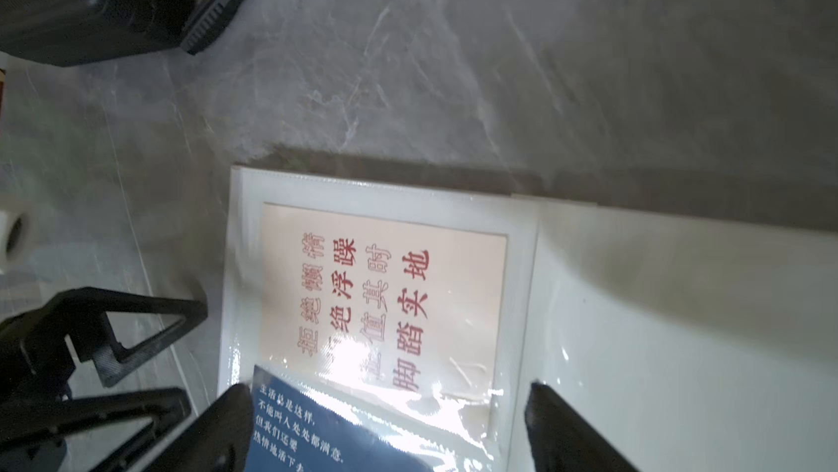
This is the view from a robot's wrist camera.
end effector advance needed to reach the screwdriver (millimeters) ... 188
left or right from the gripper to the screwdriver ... left
